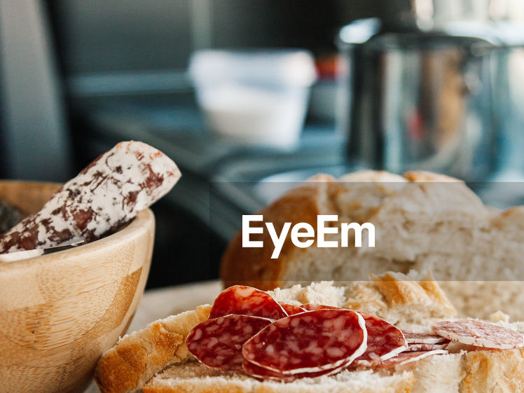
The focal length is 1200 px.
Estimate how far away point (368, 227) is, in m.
0.66
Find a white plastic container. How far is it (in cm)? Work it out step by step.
Location: (254, 93)
Edge pixels: (191, 78), (306, 106)
Size in pixels = √((306 − 191)² + (106 − 78)²) = 118 px
Physical size ≈ 10.4 cm
Distance = focal length × physical size ÷ size in pixels = 1200 × 10.4 ÷ 118 = 105.8 cm
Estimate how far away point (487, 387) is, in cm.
53.2
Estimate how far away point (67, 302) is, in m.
0.51
